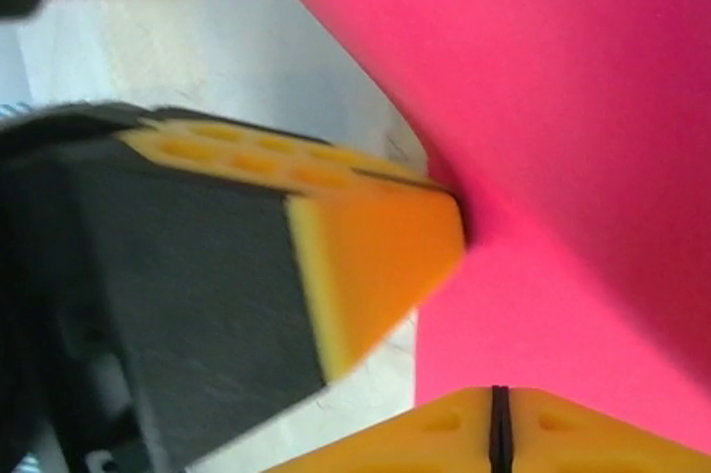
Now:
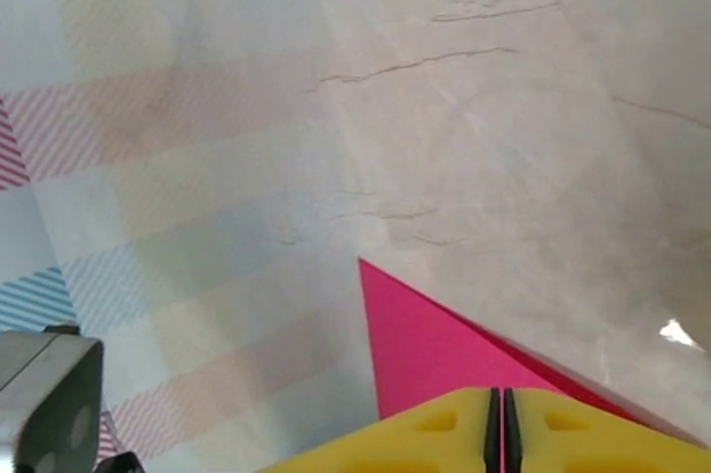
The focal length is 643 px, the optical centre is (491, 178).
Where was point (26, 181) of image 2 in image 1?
hidden
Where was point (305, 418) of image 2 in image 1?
[315, 105]
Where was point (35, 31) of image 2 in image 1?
out of view
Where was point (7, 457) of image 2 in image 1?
out of view
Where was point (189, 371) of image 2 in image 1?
hidden
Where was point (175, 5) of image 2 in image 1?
out of view
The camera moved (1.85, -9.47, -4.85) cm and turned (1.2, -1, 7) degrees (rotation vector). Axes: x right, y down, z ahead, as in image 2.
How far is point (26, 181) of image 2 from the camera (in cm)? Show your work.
In image 1: hidden, so can't triangulate
Depth: about 59.7 cm
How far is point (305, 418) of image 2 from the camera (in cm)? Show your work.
In image 1: (315, 105)
Lens distortion: small
With the camera's turn undone = (315, 105) rotated by (-1.2, 1, -7) degrees = (321, 140)
Disparity in y = 140 - 418 = -278 px
Pixels from centre = 140 - 178 = -38 px
Depth = (focal length * move down - pixels from centre * move ahead) / disparity = (643 * (-9.47) - (-38) * (-4.85)) / (-278) = (-6089.21 - 184.3) / (-278) = -6273.51 / (-278) = 22.6 cm
